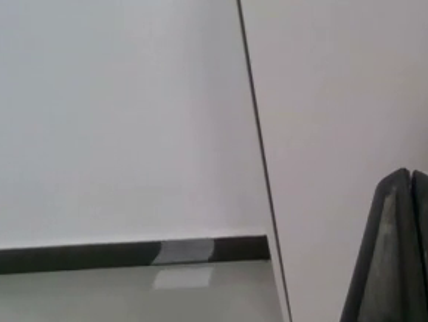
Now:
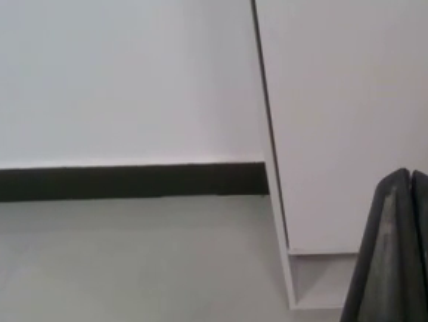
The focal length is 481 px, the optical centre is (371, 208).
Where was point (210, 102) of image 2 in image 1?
[220, 193]
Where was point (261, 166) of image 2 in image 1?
[264, 239]
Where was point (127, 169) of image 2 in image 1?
[148, 244]
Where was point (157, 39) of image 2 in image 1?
[176, 148]
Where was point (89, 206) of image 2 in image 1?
[115, 275]
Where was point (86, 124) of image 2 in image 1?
[114, 212]
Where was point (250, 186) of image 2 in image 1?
[254, 255]
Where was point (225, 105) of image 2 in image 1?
[233, 194]
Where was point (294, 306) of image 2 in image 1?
out of view
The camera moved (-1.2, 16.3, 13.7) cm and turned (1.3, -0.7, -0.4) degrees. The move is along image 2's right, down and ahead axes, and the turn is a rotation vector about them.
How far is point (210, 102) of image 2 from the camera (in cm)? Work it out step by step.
Same point in image 1: (220, 193)
Lens distortion: small
Without the rotation = (220, 193) rotated by (-1.3, 0.7, 0.4) degrees = (227, 203)
Shift in y = 203 - 102 = 101 px
Pixels from centre = 203 - 208 = -5 px
Depth = (focal length * move down - pixels from centre * move ahead) / shift = (481 * 16.3 - (-5) * 13.7) / 101 = (7840.3 - (-68.5)) / 101 = 7908.8 / 101 = 78.3 cm
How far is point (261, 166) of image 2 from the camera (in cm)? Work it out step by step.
Same point in image 1: (264, 239)
Lens distortion: small
Without the rotation = (264, 239) rotated by (-1.3, 0.7, 0.4) degrees = (270, 249)
Shift in y = 249 - 166 = 83 px
Pixels from centre = 249 - 208 = 41 px
Depth = (focal length * move down - pixels from centre * move ahead) / shift = (481 * 16.3 - 41 * 13.7) / 83 = (7840.3 - 561.7) / 83 = 7278.6 / 83 = 87.7 cm
